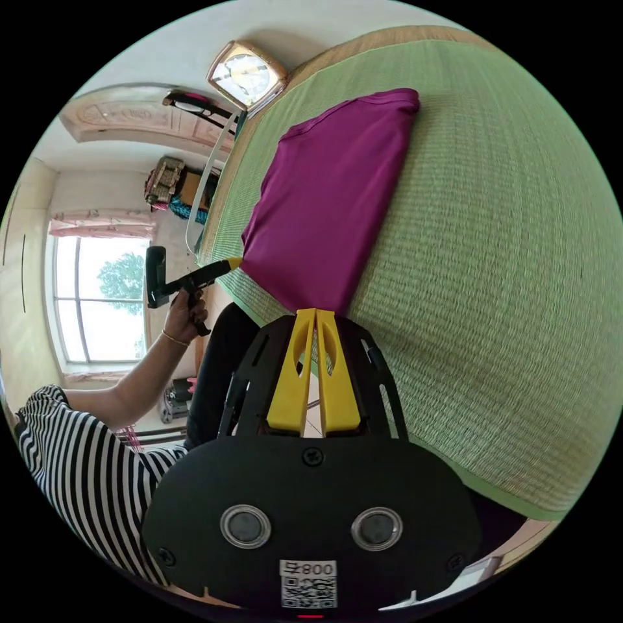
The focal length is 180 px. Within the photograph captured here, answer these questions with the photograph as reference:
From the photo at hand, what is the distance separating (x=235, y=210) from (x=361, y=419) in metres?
0.509

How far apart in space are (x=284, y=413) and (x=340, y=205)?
0.603ft

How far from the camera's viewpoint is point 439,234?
108mm

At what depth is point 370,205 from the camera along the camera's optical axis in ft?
0.463

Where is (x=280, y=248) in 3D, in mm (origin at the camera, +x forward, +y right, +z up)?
(225, -44, 88)

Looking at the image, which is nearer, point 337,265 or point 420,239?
point 420,239

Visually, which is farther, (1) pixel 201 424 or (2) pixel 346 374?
(1) pixel 201 424

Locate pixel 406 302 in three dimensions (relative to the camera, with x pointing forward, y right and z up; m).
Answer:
(0.127, 0.070, 0.010)

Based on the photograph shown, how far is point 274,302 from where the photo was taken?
9.24 inches

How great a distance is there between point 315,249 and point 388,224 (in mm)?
78

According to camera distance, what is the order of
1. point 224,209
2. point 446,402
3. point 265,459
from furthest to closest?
point 224,209, point 446,402, point 265,459

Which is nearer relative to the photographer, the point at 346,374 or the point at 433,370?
the point at 346,374

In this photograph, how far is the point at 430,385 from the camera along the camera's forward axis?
0.109 meters

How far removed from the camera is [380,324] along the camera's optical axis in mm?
140

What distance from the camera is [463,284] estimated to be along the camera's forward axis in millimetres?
99

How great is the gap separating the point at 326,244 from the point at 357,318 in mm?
80

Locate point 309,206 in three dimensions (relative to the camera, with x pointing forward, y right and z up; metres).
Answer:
(0.195, -0.005, 0.131)

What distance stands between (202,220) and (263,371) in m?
2.322

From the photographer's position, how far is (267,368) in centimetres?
7.7

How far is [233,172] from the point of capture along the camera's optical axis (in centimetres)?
47.3

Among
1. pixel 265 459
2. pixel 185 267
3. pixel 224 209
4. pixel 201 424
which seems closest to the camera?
pixel 265 459

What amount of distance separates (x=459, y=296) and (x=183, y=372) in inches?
136.13

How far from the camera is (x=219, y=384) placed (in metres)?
0.270
